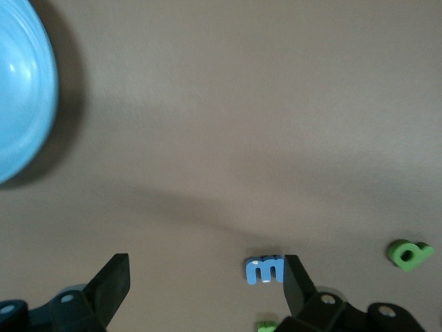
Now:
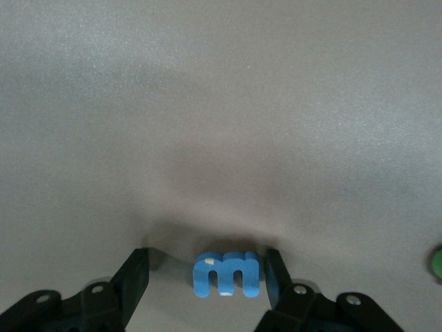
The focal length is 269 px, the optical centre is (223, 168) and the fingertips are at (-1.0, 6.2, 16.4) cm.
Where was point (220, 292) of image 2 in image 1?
[263, 281]
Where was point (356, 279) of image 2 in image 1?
[344, 267]
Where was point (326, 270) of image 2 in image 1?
[324, 262]
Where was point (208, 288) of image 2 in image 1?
[256, 279]
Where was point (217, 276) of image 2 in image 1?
[260, 271]
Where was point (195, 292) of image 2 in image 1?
[247, 281]
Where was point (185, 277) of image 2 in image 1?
[240, 272]
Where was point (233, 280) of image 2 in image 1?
[270, 272]
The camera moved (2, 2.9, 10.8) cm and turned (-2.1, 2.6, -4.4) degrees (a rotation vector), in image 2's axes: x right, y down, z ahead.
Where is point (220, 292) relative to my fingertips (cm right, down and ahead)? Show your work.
In image 1: (263, 281)
Lens distortion: small
With the camera's turn undone = (263, 281) rotated by (2.1, -2.6, 4.4) degrees = (242, 271)
Shift in x = 242 - 220 = 22 px
Pixels from centre = 242 - 223 = 19 px
Depth = (focal length · move right - pixels from centre · move ahead) / shift = (269 · 2 - 19 · 10.8) / 22 = (538 - 205.2) / 22 = 332.8 / 22 = 15.1 cm
Right of the camera = (x - centre x) · depth / focal length = (220 - 223) · 15.1 / 269 = -0.2 cm
Down from the camera = (y - centre y) · depth / focal length = (292 - 168) · 15.1 / 269 = 7.0 cm
From the fingertips = (right, down, depth) - fingertips = (-0.2, 7.0, 15.1) - (-1.0, 6.2, 16.4) = (0.8, 0.8, -1.3) cm
Between the fingers? yes
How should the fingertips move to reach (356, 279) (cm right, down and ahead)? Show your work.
In image 1: (344, 267)
Lens distortion: small
With the camera's turn undone = (344, 267) rotated by (2.1, -2.6, 4.4) degrees = (321, 262)
Shift in x = 321 - 356 = -35 px
Pixels from centre = 321 - 223 = 98 px
Depth = (focal length · move right - pixels from centre · move ahead) / shift = (269 · 2 - 98 · 10.8) / (-35) = (538 - 1058.4) / (-35) = -520.4 / (-35) = 14.9 cm
Right of the camera = (x - centre x) · depth / focal length = (356 - 223) · 14.9 / 269 = 7.4 cm
Down from the camera = (y - centre y) · depth / focal length = (279 - 168) · 14.9 / 269 = 6.1 cm
From the fingertips = (right, down, depth) - fingertips = (7.4, 6.1, 14.9) - (-1.0, 6.2, 16.4) = (8.4, -0.1, -1.5) cm
Between the fingers? no
